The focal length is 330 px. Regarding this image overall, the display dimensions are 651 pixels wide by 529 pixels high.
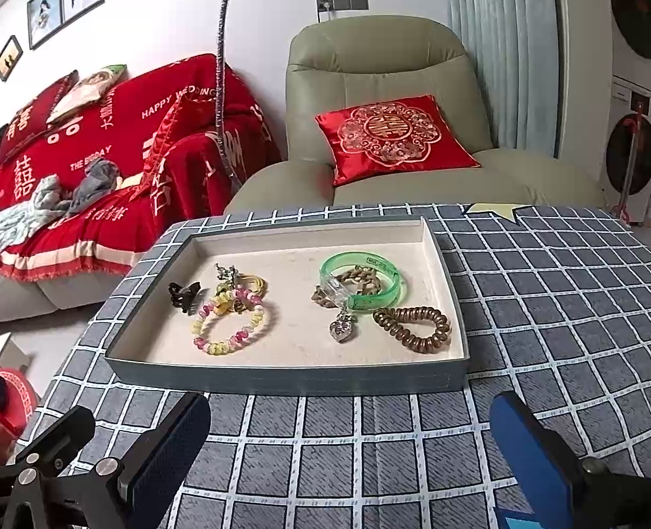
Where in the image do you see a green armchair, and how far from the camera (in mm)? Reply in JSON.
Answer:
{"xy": [385, 94], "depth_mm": 1096}

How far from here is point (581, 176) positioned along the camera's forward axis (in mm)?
672

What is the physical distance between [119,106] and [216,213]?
3.455 feet

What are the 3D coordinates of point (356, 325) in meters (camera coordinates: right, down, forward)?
(0.026, 0.051, 0.273)

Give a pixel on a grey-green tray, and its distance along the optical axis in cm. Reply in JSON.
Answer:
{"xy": [282, 379], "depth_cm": 21.1}

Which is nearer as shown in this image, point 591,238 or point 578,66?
point 591,238

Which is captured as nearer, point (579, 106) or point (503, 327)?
point (503, 327)

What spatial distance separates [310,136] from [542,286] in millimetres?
1014

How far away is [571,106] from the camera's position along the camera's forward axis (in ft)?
2.800

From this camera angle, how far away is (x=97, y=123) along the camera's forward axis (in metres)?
1.301

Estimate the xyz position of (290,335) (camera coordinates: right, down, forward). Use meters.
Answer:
(-0.030, 0.059, 0.274)

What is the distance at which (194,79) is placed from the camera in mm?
1289

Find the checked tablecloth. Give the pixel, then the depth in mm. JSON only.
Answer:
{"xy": [574, 310], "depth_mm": 250}

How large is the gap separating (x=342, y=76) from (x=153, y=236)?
87.5cm

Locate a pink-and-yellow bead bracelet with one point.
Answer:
(229, 329)

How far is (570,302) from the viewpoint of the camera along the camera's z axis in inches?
10.22

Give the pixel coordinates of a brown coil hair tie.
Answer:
(413, 329)

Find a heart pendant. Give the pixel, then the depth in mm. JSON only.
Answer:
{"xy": [343, 330], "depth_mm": 266}

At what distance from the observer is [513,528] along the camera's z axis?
11.8cm

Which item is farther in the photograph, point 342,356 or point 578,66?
point 578,66

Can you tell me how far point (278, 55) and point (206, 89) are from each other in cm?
41.9

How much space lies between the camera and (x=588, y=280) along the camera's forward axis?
28.2 cm

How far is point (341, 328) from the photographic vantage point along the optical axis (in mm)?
268
